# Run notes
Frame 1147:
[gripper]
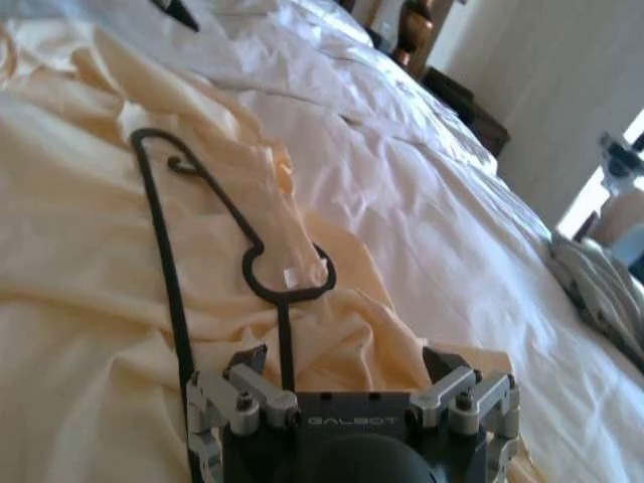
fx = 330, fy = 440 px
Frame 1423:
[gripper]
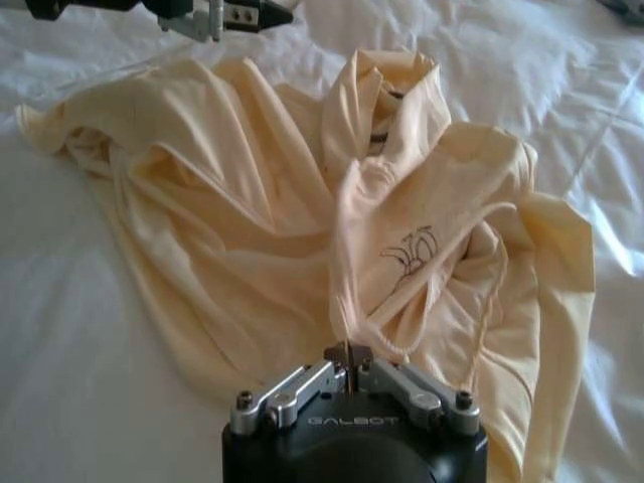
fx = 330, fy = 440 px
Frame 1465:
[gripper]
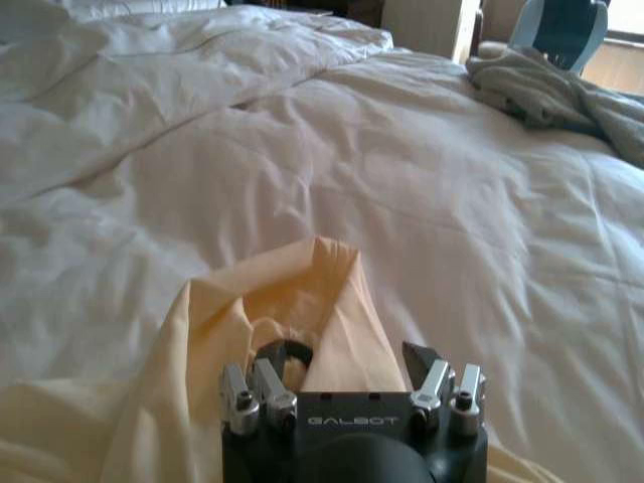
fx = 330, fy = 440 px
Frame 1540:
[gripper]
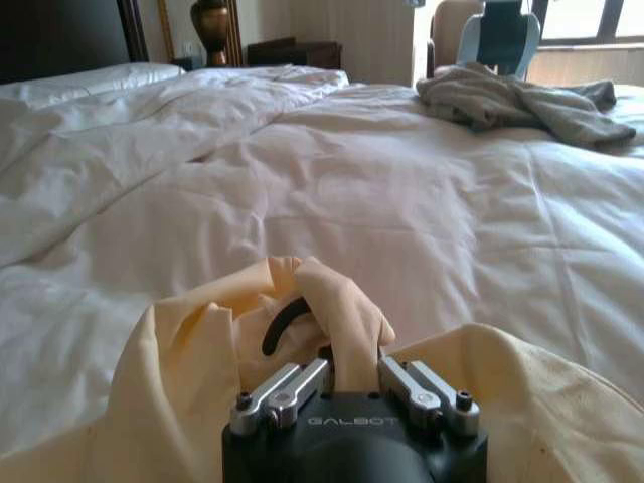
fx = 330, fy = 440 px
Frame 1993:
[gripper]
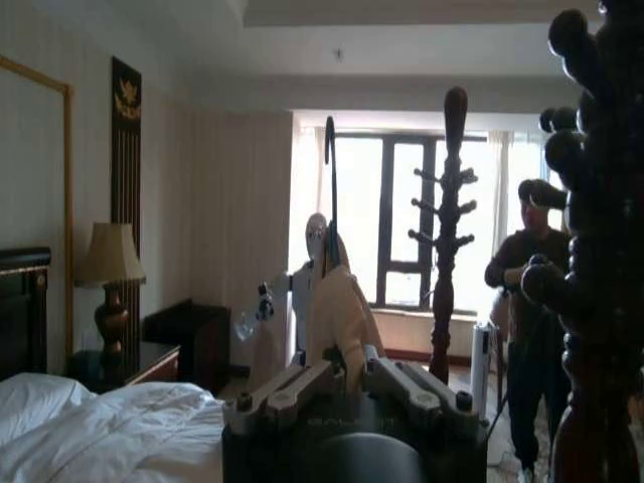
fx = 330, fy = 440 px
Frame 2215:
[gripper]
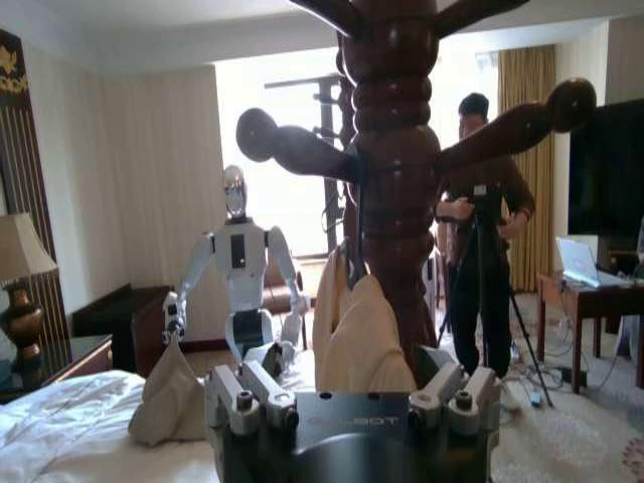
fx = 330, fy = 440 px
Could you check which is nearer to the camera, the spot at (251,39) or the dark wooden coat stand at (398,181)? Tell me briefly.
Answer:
The dark wooden coat stand at (398,181).
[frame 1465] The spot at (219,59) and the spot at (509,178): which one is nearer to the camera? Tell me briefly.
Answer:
Looks like the spot at (509,178).
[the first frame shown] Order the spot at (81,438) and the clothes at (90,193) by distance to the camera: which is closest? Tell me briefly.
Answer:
Should be the spot at (81,438).
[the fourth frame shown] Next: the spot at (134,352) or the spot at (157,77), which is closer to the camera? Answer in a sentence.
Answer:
Pretty sure it's the spot at (134,352).
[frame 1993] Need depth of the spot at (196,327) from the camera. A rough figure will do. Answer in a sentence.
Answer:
The depth is 3090 millimetres.
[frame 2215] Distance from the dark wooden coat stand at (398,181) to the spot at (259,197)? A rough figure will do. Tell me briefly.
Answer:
approx 4372 millimetres
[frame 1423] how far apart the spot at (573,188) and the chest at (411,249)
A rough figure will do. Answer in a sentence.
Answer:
My estimate is 280 millimetres.
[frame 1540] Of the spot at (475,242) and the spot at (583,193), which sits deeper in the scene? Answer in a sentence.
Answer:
The spot at (583,193) lies farther out.
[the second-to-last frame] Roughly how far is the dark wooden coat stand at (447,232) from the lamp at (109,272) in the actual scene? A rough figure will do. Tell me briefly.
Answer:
approx 2156 millimetres
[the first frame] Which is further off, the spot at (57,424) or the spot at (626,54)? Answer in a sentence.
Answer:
The spot at (626,54) is further.
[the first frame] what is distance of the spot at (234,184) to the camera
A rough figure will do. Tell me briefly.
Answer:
380 millimetres or so.
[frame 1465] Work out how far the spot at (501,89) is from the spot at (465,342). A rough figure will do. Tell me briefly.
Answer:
Estimated: 678 millimetres.
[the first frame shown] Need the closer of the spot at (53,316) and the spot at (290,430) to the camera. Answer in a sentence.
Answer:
It's the spot at (290,430).
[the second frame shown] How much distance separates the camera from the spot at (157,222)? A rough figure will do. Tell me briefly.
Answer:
344 millimetres or so.
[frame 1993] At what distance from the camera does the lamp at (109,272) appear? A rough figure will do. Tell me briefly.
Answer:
2196 millimetres, roughly.
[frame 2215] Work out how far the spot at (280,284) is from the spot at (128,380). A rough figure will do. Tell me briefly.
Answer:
Somewhere around 2238 millimetres.
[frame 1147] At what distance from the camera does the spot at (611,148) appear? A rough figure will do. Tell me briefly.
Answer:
Looks like 1076 millimetres.
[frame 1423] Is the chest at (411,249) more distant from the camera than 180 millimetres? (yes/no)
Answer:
Yes.
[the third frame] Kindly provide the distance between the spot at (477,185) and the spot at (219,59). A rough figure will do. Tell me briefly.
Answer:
Around 559 millimetres, point to point.
